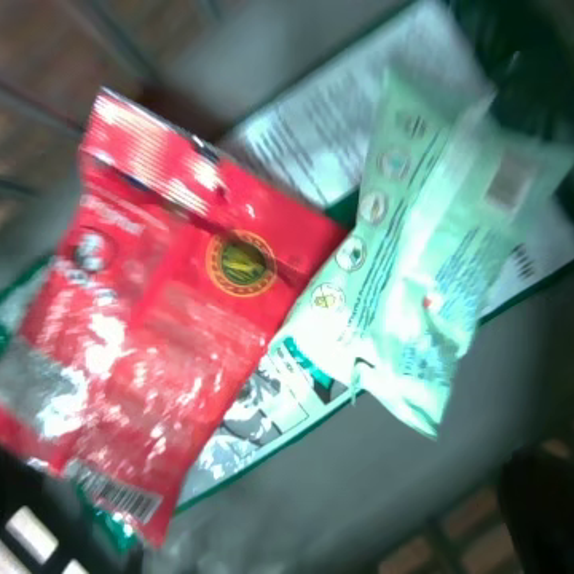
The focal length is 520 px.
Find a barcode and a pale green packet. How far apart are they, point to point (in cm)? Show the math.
Barcode: pixel (512, 177), depth ≈ 20.0 cm
Pale green packet: pixel (459, 177), depth ≈ 19.7 cm
Difference across the image ≈ 2.2 cm
Depth difference = 20.0 − 19.7 = 0.3 cm
Straight-line distance = √(difference across the image² + depth difference²) = √(2.2² + 0.3²) = 2.2 cm
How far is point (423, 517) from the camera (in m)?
0.242
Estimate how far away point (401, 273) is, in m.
0.200
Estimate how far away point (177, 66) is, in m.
0.222
